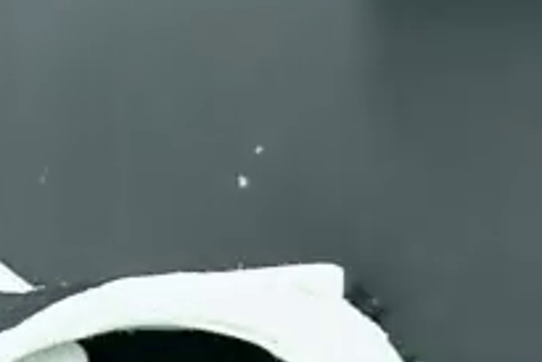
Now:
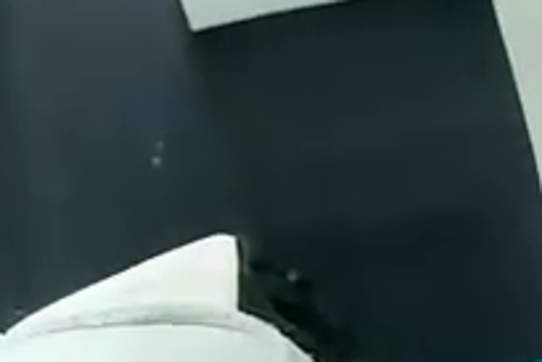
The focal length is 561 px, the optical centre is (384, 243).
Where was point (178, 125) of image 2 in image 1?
[307, 118]
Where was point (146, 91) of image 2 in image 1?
[254, 33]
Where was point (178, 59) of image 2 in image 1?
out of view
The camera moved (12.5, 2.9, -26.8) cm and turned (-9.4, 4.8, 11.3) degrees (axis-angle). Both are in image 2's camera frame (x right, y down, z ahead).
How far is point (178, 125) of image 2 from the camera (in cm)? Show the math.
Same point in image 1: (307, 118)
Lens distortion: too large to triangulate
Depth ≈ 48.3 cm
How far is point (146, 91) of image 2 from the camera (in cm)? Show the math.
Same point in image 1: (254, 33)
Lens distortion: too large to triangulate
Depth ≈ 47.4 cm
